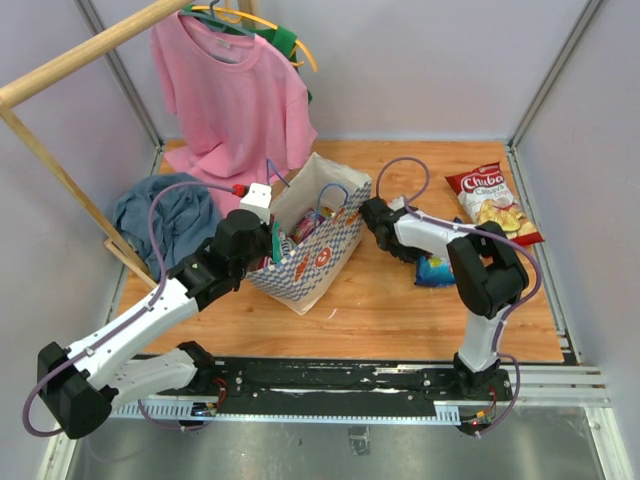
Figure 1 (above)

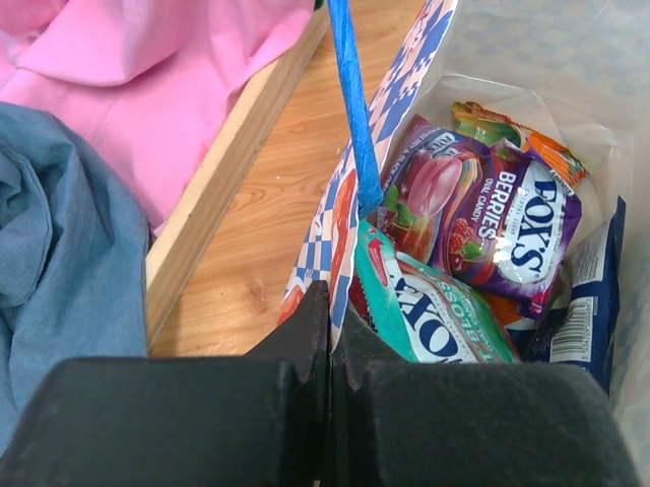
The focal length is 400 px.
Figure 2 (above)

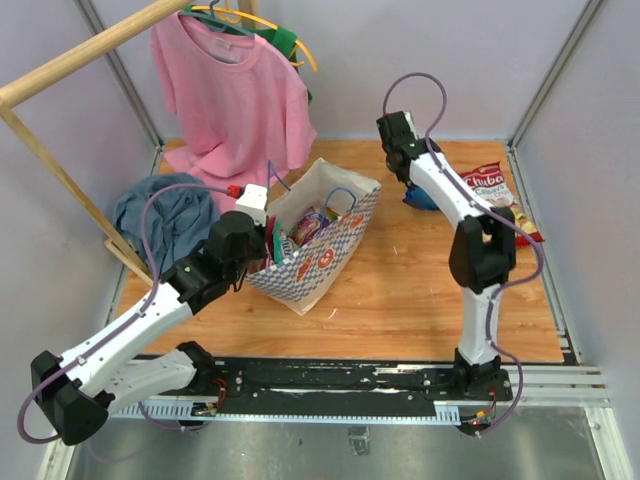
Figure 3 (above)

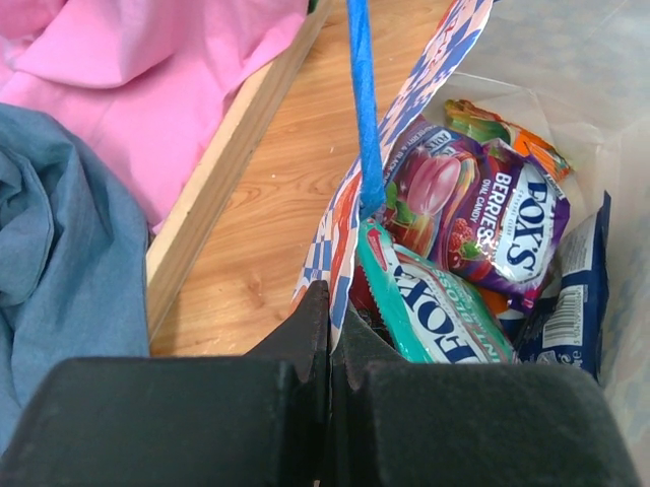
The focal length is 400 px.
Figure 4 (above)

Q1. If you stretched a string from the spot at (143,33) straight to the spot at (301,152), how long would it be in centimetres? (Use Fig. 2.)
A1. 17.0cm

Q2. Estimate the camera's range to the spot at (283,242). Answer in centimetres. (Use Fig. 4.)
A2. 37.7cm

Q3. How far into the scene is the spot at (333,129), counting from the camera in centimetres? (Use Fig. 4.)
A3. 40.7cm

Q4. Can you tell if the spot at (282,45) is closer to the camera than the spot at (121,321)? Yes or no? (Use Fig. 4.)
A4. no

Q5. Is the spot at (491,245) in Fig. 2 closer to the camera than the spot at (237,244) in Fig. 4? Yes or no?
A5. yes

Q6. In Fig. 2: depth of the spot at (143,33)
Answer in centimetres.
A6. 34.0cm

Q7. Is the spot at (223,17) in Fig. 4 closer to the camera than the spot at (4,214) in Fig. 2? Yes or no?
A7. no

